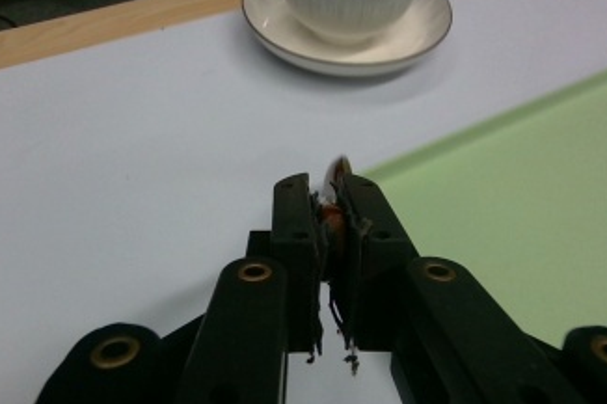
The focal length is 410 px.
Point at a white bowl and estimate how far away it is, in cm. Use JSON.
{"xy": [347, 4], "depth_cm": 29.2}
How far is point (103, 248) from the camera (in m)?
0.244
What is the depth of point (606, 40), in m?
0.382
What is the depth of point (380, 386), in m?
0.202
